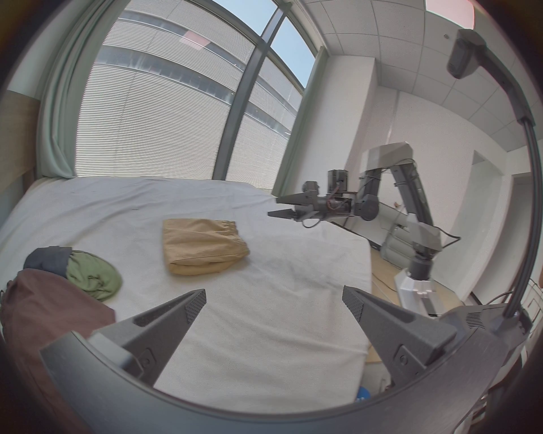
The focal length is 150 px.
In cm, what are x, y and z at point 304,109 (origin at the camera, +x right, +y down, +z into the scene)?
(47.8, -155.9, 179.4)

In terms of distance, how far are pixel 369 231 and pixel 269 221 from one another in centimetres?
235.1

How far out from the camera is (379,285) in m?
1.32

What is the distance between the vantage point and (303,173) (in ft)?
6.95

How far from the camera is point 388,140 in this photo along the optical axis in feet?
6.34

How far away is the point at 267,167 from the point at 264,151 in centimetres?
23.6

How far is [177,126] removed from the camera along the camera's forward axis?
979mm

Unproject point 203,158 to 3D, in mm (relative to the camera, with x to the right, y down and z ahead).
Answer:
(-688, -600, 1340)

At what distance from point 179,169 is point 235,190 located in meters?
0.59

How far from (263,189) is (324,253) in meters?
1.63

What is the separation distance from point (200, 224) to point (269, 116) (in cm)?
173.0

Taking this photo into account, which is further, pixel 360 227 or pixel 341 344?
pixel 360 227

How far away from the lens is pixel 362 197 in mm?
337

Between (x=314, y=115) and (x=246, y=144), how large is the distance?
120.1 centimetres

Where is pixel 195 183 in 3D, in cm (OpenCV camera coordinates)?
(-59.0, -26.4, 105.1)

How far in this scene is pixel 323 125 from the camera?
1837 millimetres

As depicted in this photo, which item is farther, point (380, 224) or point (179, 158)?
point (380, 224)

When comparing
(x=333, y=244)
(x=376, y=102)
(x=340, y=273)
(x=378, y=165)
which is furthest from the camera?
(x=376, y=102)

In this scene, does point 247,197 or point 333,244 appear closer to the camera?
point 333,244

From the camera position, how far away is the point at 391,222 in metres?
2.07

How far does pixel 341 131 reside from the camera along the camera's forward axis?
1743 mm

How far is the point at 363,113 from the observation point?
1.61 m

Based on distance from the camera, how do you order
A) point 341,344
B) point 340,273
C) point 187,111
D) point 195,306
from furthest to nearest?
point 187,111 → point 340,273 → point 341,344 → point 195,306
